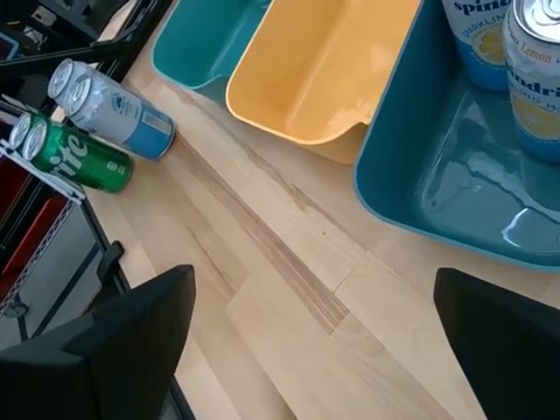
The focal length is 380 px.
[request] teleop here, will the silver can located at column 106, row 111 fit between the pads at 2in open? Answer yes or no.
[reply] no
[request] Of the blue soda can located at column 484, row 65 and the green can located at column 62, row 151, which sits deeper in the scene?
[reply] the green can
